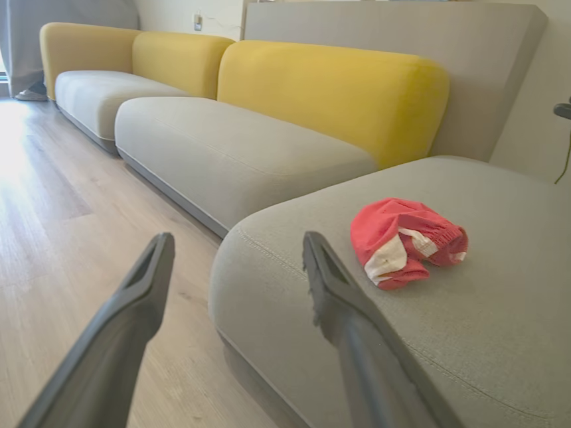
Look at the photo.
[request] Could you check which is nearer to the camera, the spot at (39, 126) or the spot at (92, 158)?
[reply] spot at (92, 158)
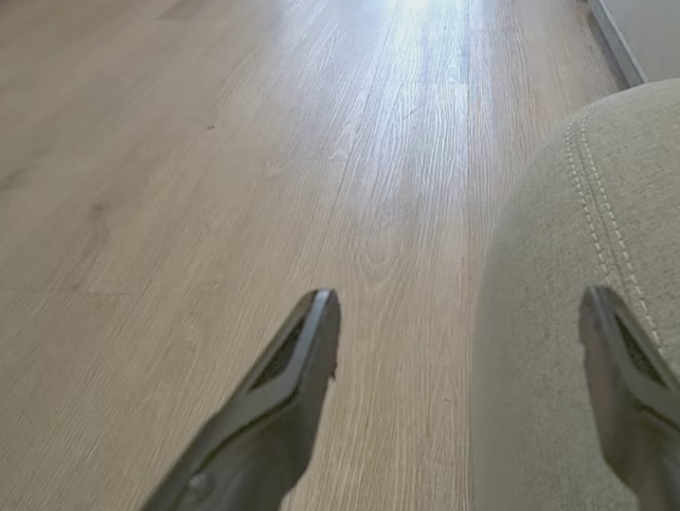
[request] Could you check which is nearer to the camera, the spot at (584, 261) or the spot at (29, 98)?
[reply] spot at (584, 261)
